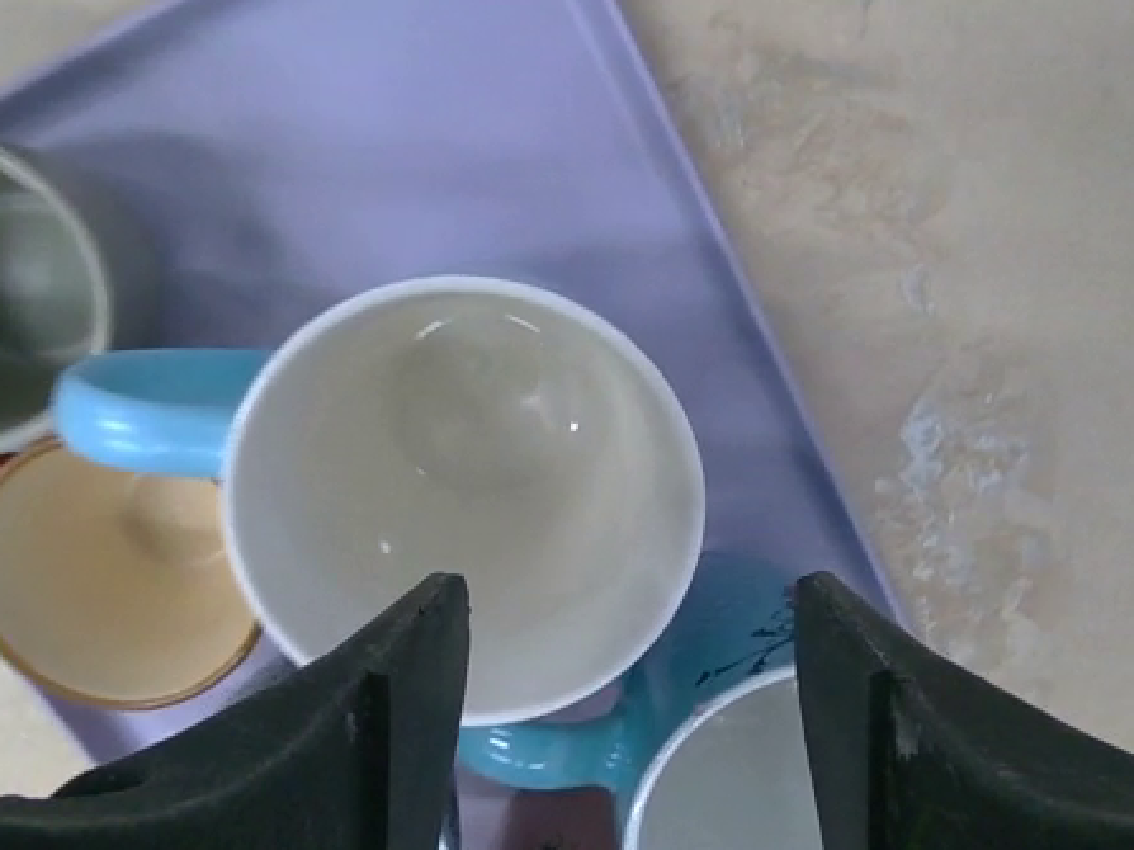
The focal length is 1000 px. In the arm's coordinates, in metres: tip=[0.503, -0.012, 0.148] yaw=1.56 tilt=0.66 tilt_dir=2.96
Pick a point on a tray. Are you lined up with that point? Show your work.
Tray: pixel (404, 92)
Where the gripper would land if it went straight down: (575, 435)
Gap right in the image ≈ -0.041 m
Gap up in the image ≈ 0.088 m
Image right, in the arm's axes = (cos(yaw), sin(yaw)) = (cos(1.56), sin(1.56)) = (0.011, 1.000)
Image up, in the arm's axes = (-sin(yaw), cos(yaw)) = (-1.000, 0.011)
Move = gap right · image right + gap up · image up = -0.041 · (0.011, 1.000) + 0.088 · (-1.000, 0.011) = (-0.088, -0.040) m
Goal = tip + move = (0.503, -0.012) + (-0.088, -0.040) = (0.415, -0.052) m
Length of the move = √((-0.088)² + (-0.040)²) = 0.097 m
Lined up (within 0.02 m)? 0.097 ≥ 0.02, so no
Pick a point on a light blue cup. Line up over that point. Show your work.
Light blue cup: pixel (698, 752)
Where the gripper would land if it went straight down: (575, 435)
Gap right in the image ≈ 0.017 m
Gap up in the image ≈ -0.047 m
Image right, in the arm's axes = (cos(yaw), sin(yaw)) = (cos(1.56), sin(1.56)) = (0.011, 1.000)
Image up, in the arm's axes = (-sin(yaw), cos(yaw)) = (-1.000, 0.011)
Move = gap right · image right + gap up · image up = 0.017 · (0.011, 1.000) + (-0.047) · (-1.000, 0.011) = (0.047, 0.016) m
Goal = tip + move = (0.503, -0.012) + (0.047, 0.016) = (0.550, 0.004) m
Length of the move = √(0.047² + 0.016²) = 0.050 m
Lined up to begin with (within 0.02 m)? 0.050 ≥ 0.02, so no
